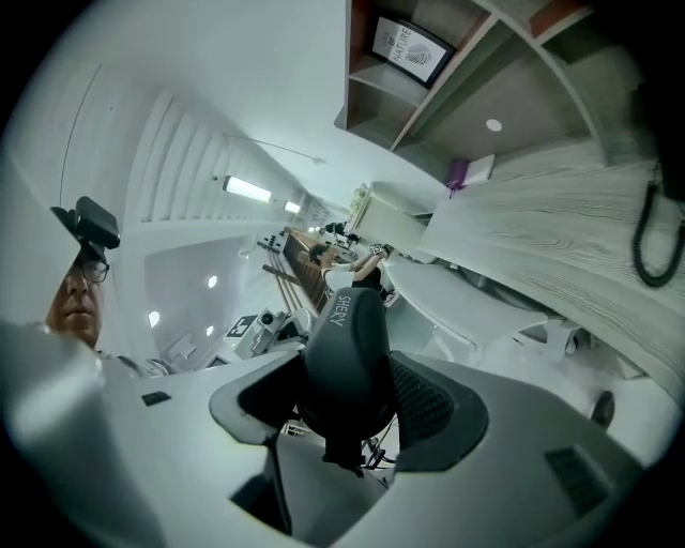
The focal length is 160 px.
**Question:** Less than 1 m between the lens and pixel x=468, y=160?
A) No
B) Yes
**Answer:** B

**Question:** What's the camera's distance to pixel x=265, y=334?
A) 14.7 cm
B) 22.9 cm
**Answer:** B

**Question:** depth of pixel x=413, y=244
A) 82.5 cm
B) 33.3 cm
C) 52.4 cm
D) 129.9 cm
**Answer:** D

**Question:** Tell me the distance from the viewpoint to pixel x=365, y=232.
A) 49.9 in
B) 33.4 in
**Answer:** A

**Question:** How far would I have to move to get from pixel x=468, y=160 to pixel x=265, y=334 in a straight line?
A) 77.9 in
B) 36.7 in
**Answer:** B

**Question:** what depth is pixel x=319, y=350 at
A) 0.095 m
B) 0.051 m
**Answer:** A

